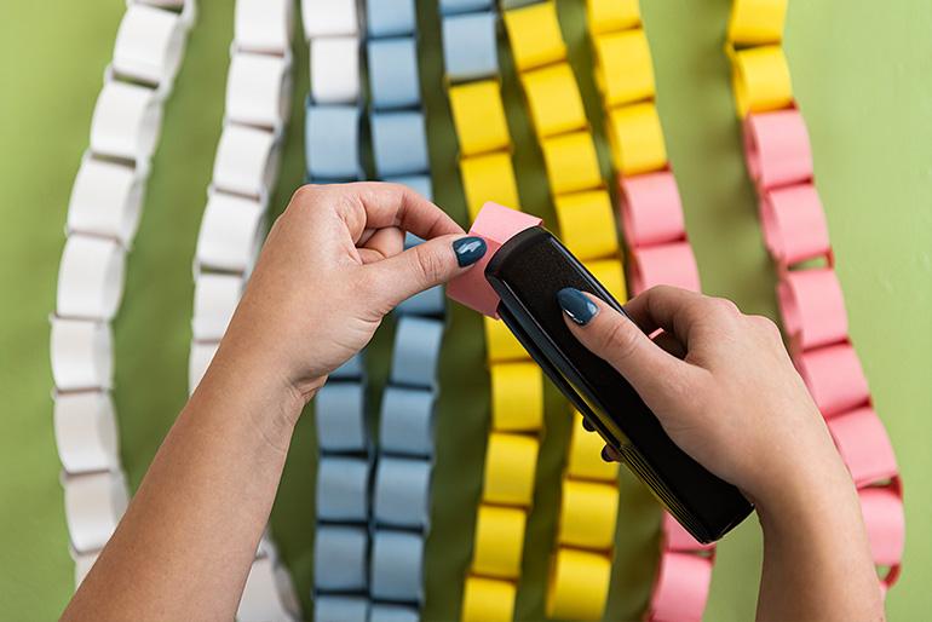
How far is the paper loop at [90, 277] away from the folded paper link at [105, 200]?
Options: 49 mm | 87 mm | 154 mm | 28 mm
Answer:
49 mm
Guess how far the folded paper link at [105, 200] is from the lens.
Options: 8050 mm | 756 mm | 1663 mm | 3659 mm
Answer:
756 mm
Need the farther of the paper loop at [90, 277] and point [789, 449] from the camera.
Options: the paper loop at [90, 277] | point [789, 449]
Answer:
the paper loop at [90, 277]
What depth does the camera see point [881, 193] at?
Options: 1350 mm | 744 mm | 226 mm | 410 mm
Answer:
744 mm
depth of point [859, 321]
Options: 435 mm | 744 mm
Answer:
744 mm
